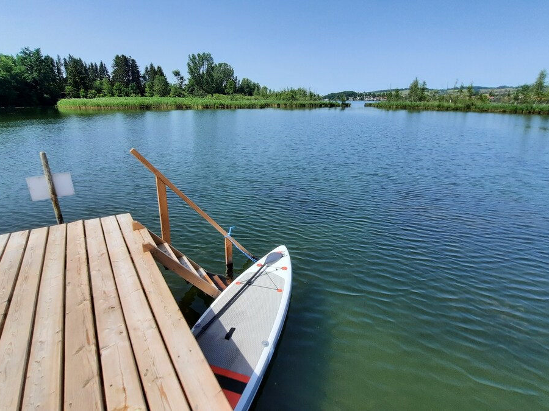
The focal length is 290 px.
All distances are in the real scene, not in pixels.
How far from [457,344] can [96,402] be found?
5.57 metres

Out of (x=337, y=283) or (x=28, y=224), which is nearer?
(x=337, y=283)

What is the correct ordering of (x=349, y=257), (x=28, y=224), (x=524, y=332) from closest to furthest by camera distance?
(x=524, y=332)
(x=349, y=257)
(x=28, y=224)

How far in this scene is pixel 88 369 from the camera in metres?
2.69

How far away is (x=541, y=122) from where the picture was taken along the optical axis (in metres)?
42.7

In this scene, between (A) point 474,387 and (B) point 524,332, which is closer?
(A) point 474,387

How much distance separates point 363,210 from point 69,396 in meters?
10.1

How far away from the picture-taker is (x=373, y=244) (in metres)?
8.51

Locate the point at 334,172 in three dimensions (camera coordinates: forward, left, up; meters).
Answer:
(16.42, -3.36, 1.84)

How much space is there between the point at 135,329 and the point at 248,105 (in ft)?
249

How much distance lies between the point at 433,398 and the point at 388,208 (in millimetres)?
7767

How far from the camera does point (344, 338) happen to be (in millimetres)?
5348

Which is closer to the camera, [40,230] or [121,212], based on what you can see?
[40,230]

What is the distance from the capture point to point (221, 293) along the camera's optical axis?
5497 mm

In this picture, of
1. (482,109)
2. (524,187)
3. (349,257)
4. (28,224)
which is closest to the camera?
(349,257)

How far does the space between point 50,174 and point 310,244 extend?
6.59m

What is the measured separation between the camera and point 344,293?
6523 millimetres

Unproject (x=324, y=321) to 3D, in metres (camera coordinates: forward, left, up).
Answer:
(5.74, -0.97, -2.26)

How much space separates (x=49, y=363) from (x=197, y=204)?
8.95 metres

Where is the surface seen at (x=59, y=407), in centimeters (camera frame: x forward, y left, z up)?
(233, 170, -160)

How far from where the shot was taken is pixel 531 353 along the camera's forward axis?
5.02m

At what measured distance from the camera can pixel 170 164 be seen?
17.8m

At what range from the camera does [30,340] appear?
3.03 m
